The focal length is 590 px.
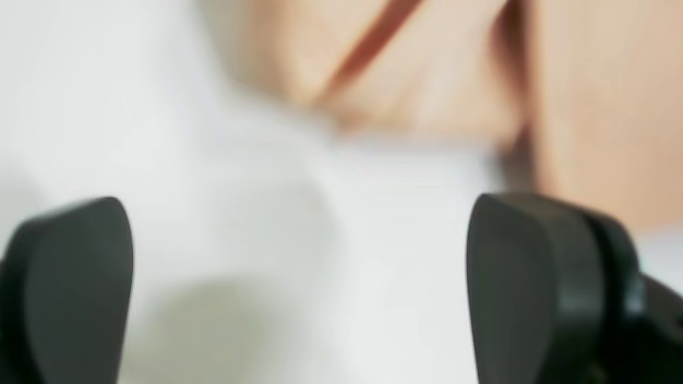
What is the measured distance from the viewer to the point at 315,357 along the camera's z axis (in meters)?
0.160

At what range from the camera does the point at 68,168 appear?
17.7 cm

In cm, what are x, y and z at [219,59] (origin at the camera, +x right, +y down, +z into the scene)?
(-3.7, -3.9, 18.3)

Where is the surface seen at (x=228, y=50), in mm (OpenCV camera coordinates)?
(-34, -42, 184)

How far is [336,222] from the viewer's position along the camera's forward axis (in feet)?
0.555

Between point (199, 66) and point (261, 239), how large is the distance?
0.056 metres

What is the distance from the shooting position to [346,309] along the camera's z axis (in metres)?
0.163

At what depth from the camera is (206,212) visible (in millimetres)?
171

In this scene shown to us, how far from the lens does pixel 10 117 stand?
181 millimetres

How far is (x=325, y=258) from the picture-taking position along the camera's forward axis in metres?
0.167

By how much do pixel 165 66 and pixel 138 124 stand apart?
0.020 meters

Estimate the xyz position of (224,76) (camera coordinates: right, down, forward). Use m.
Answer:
(-0.035, -0.034, 0.181)

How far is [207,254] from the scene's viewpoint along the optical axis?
0.553 feet

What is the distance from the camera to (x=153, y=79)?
181 millimetres
